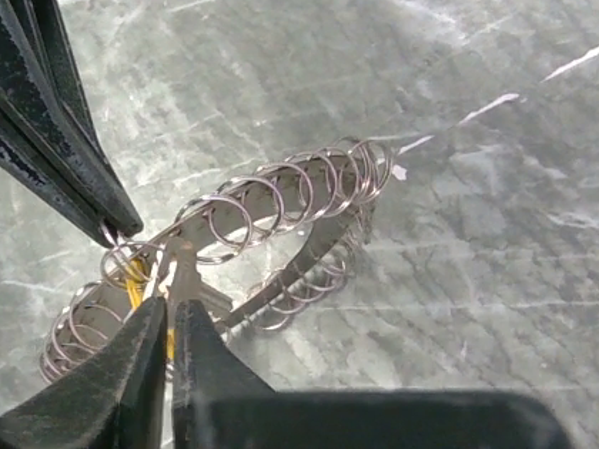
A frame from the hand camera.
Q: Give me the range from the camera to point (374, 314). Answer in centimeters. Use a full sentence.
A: From the viewpoint of this photo, point (374, 314) is 29.3 cm away.
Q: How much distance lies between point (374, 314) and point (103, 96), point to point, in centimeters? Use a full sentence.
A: The segment joining point (374, 314) and point (103, 96) has a length of 19.9 cm.
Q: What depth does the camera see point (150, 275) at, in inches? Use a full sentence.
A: Point (150, 275) sits 6.5 in from the camera.
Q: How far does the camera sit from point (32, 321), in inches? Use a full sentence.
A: The camera is separated from point (32, 321) by 13.0 in.
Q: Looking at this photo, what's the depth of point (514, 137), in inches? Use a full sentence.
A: Point (514, 137) is at a depth of 11.8 in.
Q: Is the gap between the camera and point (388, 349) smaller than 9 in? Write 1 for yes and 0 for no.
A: 0
